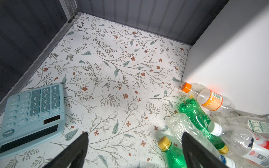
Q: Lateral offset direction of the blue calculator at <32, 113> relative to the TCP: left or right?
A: Left.
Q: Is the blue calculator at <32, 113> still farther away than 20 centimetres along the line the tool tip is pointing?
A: No.
